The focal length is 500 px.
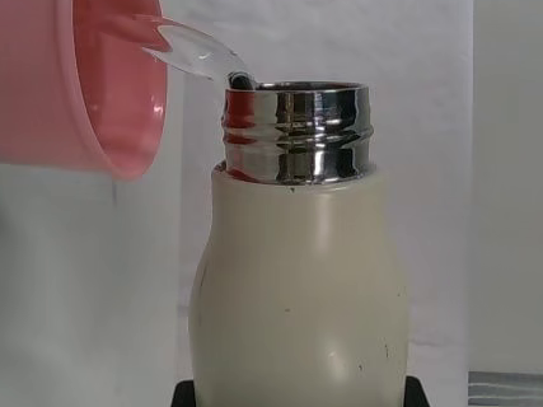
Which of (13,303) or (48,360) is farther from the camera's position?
(48,360)

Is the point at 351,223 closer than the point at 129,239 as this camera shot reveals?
Yes

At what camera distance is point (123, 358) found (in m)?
0.351

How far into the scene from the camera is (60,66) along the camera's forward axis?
107mm

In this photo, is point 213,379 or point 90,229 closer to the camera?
point 213,379

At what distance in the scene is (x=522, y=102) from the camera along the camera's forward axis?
30.83 inches

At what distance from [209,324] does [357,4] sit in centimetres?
50.2

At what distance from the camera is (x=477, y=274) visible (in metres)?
0.765

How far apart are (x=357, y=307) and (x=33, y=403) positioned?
18.7 centimetres

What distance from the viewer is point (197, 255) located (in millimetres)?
554

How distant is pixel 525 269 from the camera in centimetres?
75.9

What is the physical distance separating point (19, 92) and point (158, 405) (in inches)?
14.83

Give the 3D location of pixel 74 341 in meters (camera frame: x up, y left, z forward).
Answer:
(-0.078, 0.111, 0.278)

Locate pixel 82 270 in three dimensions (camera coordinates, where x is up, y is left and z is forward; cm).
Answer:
(-3.9, 10.9, 28.8)

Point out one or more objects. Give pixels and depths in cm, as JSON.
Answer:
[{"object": "thermos", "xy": [296, 340], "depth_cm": 12.9}, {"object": "cup lid", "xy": [20, 47], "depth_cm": 10.7}]

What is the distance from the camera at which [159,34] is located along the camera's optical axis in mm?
153

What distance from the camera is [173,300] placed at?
1.547 feet

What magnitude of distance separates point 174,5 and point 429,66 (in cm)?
27.4
